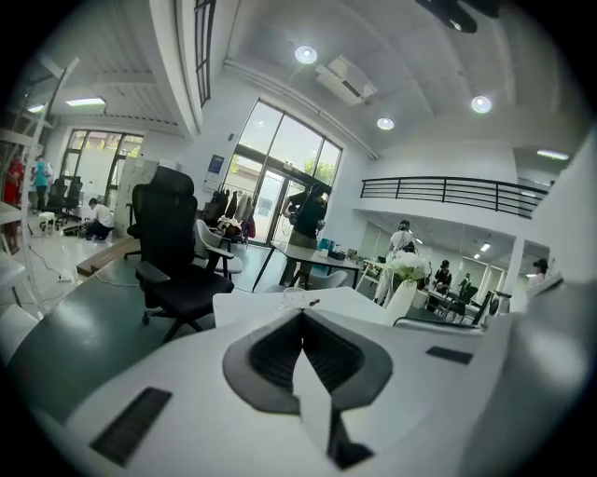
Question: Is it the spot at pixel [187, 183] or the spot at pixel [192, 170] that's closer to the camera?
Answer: spot at pixel [187, 183]

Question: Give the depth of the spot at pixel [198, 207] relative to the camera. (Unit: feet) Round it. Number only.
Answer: 10

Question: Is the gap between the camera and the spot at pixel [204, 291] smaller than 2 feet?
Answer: No

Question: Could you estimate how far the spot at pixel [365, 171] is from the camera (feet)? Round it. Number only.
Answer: 17

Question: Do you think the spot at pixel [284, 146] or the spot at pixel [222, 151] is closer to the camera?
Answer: spot at pixel [222, 151]

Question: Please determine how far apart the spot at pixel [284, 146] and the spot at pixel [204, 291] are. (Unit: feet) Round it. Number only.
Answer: 14

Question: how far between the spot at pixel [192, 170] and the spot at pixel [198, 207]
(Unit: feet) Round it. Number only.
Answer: 3

